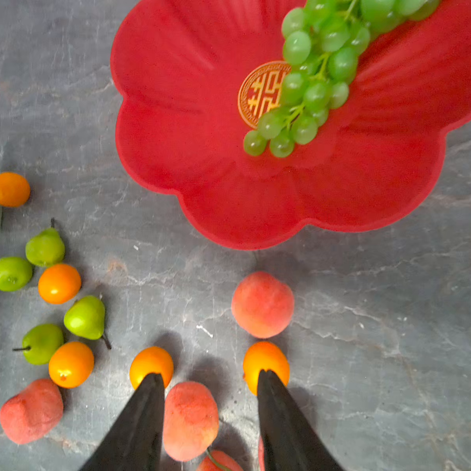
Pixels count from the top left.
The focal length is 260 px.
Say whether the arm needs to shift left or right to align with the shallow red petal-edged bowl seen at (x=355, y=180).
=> The shallow red petal-edged bowl seen at (x=355, y=180)? right.
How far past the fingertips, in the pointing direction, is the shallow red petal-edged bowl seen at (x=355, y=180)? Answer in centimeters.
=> 11.5 centimeters along the approach axis.
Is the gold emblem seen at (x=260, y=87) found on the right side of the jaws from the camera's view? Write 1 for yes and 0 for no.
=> 1
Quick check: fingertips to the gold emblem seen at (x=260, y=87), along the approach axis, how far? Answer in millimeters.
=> 196 millimeters in the pointing direction.
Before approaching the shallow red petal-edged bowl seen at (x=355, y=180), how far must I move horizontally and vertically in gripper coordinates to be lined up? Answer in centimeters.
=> Go 9.8 centimeters to the right and 3.8 centimeters up.
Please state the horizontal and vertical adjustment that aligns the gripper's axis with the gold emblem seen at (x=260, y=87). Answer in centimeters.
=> The in-plane displacement from the gripper axis to the gold emblem seen at (x=260, y=87) amounts to 4.2 centimeters to the right and 9.2 centimeters up.
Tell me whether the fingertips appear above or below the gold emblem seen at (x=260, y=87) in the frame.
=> In the frame, the fingertips are below the gold emblem seen at (x=260, y=87).
